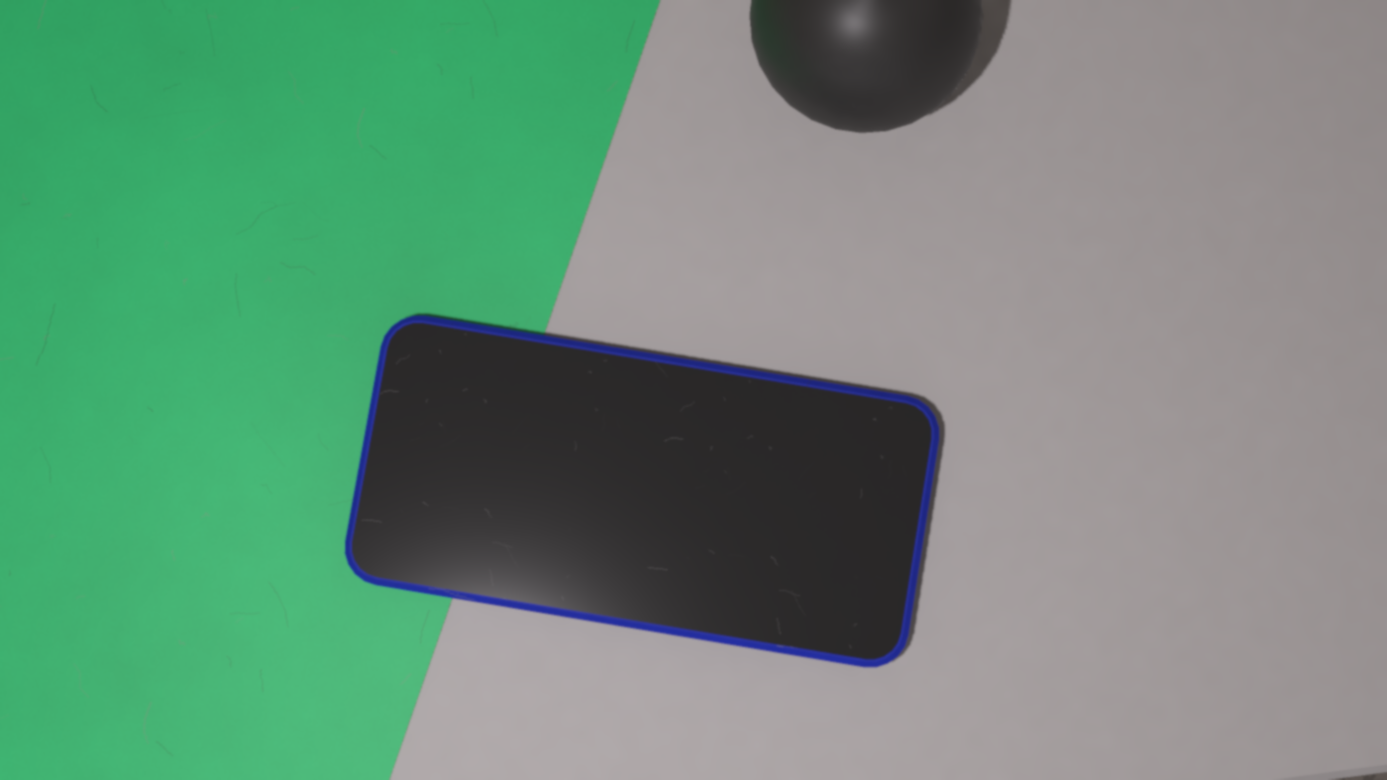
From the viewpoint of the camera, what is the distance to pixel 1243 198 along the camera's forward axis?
57.7cm

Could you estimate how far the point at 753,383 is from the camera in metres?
0.564

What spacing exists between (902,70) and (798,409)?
0.089 meters

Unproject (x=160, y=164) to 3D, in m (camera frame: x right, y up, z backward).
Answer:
(-0.136, 0.057, -0.578)

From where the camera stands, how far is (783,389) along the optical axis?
1.849 feet

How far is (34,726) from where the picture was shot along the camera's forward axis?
564 millimetres

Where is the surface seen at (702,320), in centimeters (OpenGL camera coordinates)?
(0.2, 1.8, -57.5)

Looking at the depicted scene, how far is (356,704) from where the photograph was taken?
1.852ft

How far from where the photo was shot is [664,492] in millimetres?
561

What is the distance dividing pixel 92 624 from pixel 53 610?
1.0 cm

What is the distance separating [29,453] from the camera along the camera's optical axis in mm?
571

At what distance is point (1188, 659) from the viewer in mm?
566

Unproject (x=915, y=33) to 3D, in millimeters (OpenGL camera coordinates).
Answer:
(52, 83, -528)

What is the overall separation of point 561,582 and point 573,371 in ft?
0.172

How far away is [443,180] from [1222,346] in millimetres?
202

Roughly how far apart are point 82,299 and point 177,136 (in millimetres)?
48

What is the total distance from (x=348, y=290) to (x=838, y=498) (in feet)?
0.442

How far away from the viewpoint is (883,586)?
0.559 meters
